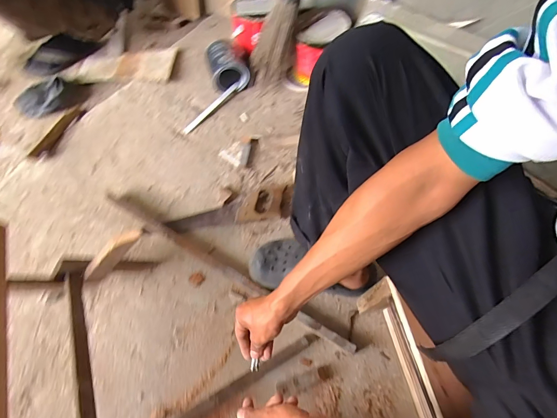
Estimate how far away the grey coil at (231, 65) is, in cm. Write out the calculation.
Endpoints: (225, 39), (239, 90)
True size ≈ 17.1 cm
Size in pixels = √((239 - 225)² + (90 - 39)²) = 53 px
Focal length ≈ 320 px
Depth = focal length × true size / size in pixels = 320 × 17.1 / 53 = 103.2 cm
